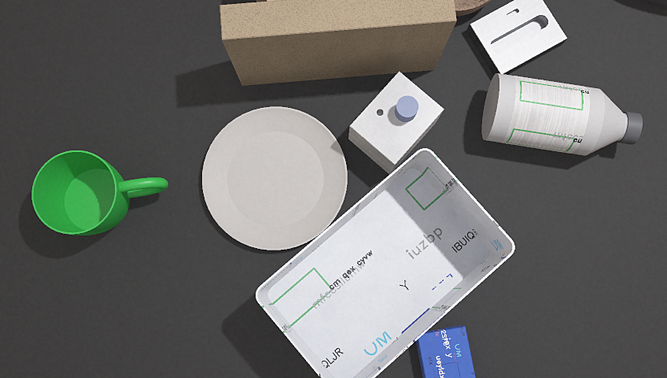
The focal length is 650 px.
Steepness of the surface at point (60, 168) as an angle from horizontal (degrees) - 85°
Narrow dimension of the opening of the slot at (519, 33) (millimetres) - 14 millimeters
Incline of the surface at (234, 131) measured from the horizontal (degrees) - 22°
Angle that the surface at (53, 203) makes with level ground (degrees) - 82°
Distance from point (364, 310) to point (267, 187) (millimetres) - 152 millimeters
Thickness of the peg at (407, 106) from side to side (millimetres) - 20 millimeters
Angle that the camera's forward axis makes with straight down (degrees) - 9°
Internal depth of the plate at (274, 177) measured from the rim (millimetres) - 9 millimeters
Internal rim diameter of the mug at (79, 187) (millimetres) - 73 millimeters
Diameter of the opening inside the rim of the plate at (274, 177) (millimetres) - 138 millimeters
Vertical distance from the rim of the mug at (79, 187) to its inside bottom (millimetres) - 54 millimeters
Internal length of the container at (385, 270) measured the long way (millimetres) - 192 millimeters
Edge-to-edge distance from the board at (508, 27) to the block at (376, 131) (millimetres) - 77 millimeters
